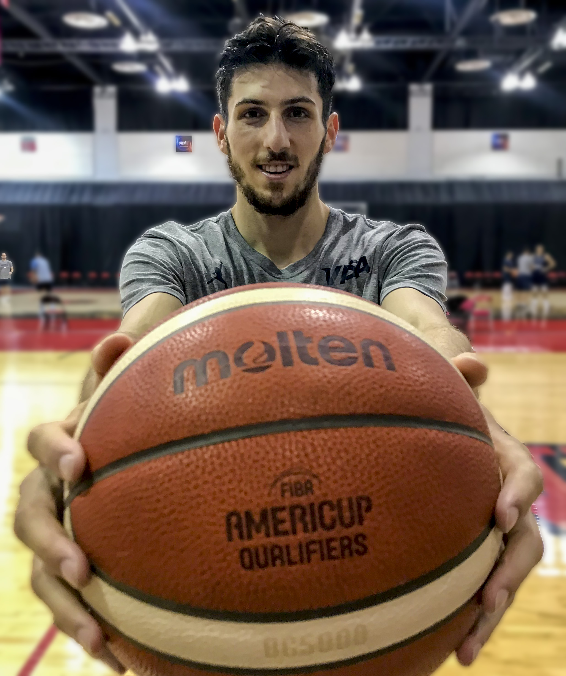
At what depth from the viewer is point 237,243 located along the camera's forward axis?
1217 millimetres

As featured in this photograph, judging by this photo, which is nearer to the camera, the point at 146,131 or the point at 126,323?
the point at 126,323

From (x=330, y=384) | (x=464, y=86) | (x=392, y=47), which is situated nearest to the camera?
(x=330, y=384)

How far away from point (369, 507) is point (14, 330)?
761cm

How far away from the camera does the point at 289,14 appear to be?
786cm

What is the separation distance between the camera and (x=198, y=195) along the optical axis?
12.6m

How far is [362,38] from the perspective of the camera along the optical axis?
8.95 metres

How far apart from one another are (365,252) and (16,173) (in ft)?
43.7

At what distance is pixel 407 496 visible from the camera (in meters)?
0.63

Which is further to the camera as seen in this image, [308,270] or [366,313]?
[308,270]

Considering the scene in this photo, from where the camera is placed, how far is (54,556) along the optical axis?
69 centimetres

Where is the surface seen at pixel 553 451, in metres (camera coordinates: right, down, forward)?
(1.23, 0.52, 2.97)

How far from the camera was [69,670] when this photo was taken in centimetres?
149

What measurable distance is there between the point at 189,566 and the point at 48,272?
9834 millimetres

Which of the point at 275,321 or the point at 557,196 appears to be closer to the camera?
the point at 275,321

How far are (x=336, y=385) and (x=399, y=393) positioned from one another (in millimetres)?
74

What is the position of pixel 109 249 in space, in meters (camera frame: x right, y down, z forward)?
(-3.54, -1.80, 13.31)

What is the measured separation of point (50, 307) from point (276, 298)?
8.97 metres

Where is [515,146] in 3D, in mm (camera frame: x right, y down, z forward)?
(4515, -3708, 12680)

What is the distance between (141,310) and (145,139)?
12626mm

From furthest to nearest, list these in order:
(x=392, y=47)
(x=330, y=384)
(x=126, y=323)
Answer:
1. (x=392, y=47)
2. (x=126, y=323)
3. (x=330, y=384)

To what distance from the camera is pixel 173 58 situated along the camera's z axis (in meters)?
12.1

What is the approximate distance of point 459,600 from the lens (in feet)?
2.29
